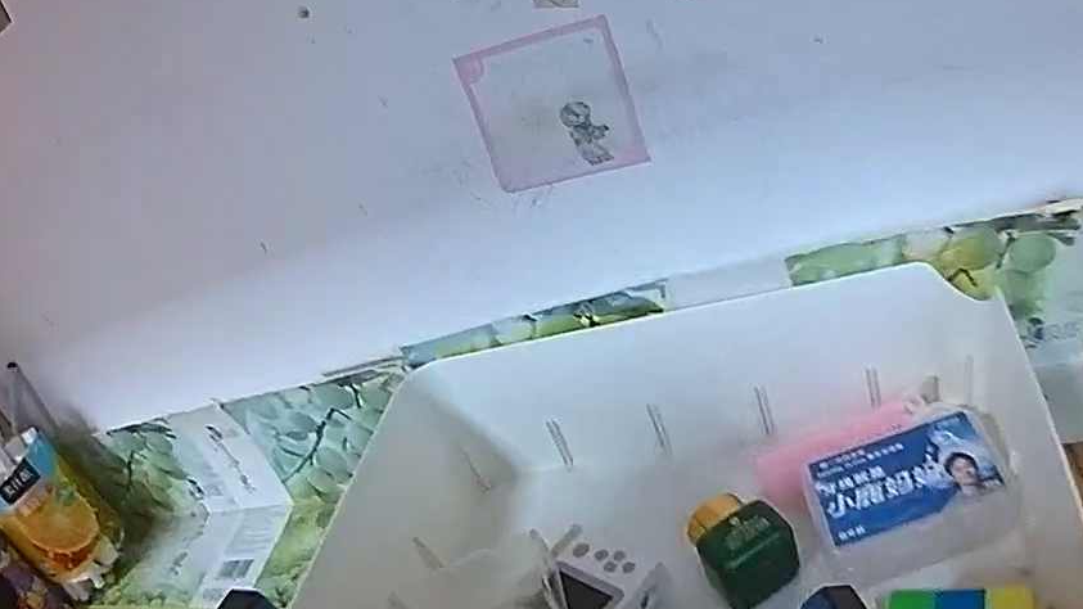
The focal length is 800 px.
Query: Looking at the green bottle seen at (741, 542), how wide is it (mm)? Just the number.
Result: 39
Query: Now find how far the green bottle seen at (741, 542) is from the white plastic bin seen at (613, 432). Answer in mm. Just the number.
Result: 130
Query: closer one? the white plastic bin seen at (613, 432) / the green bottle seen at (741, 542)
Result: green bottle
